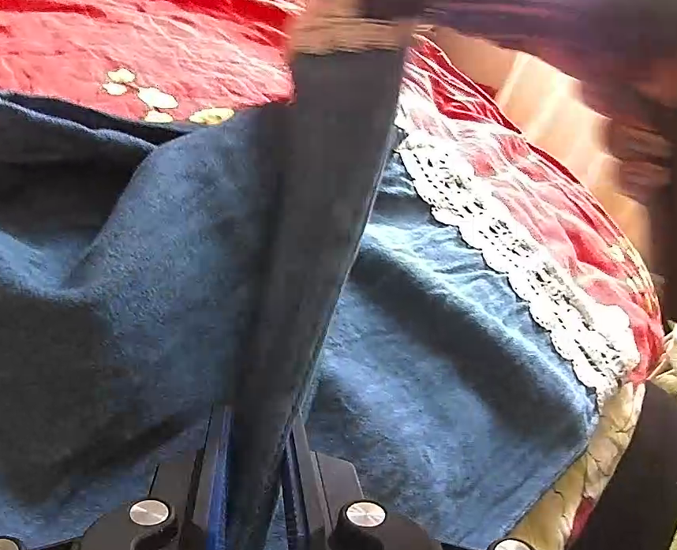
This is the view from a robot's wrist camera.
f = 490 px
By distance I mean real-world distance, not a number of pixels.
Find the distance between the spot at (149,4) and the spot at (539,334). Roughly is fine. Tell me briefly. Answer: It's about 390mm.
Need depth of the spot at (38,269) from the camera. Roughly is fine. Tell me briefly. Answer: It's about 105mm away.
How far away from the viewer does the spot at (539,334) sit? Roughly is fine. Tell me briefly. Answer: Looks like 230mm.
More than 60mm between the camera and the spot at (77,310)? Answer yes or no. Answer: yes
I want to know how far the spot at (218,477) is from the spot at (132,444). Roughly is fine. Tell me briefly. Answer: It comes to 32mm.
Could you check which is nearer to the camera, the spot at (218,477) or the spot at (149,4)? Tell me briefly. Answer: It's the spot at (218,477).
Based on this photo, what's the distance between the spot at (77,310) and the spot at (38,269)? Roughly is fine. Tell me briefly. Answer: It's about 22mm.
